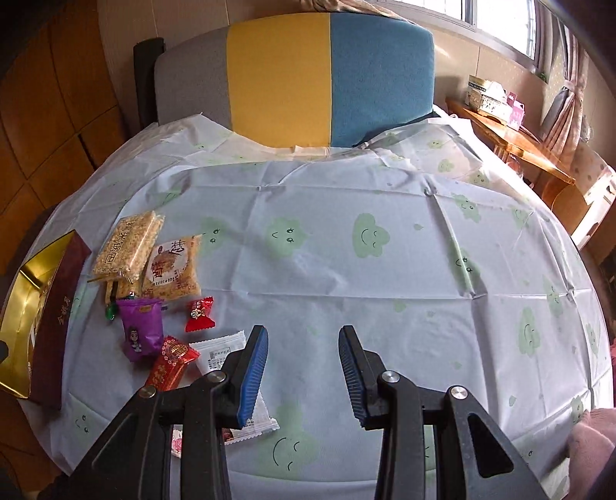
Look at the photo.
**Question:** Depth of the spot at pixel (429, 373) from the viewer? No need to be exact.
**Answer:** Along the camera's viewing axis, the spot at pixel (429, 373) is 17cm out.

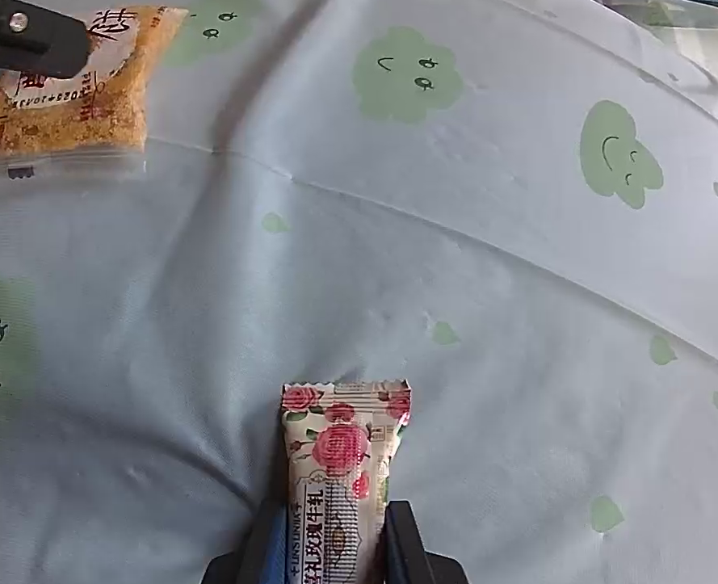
**Question:** Depth of the spot at pixel (308, 47) from the viewer? No need to be exact.
**Answer:** Along the camera's viewing axis, the spot at pixel (308, 47) is 19cm out.

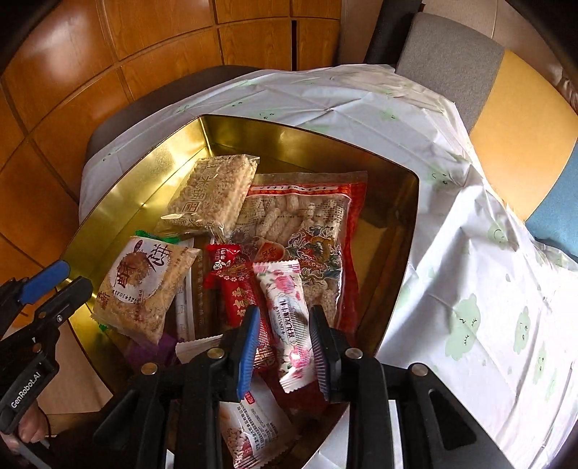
**Question:** Depth of the spot at pixel (331, 245) from the viewer? No need to be exact.
**Answer:** Along the camera's viewing axis, the spot at pixel (331, 245) is 16cm out.

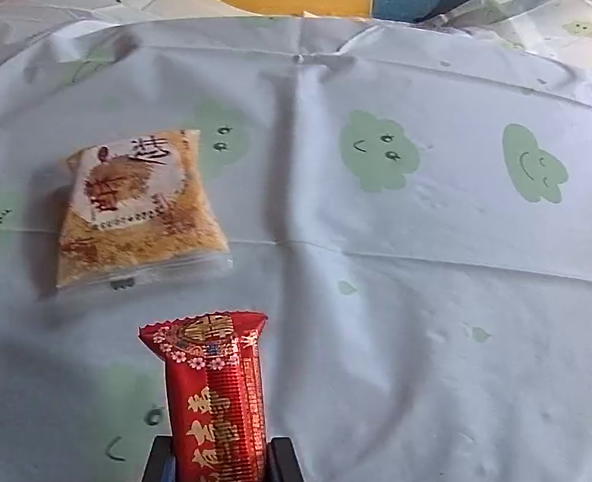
**Question:** Depth of the spot at pixel (558, 52) from the viewer? No need to be exact.
**Answer:** Along the camera's viewing axis, the spot at pixel (558, 52) is 57cm out.

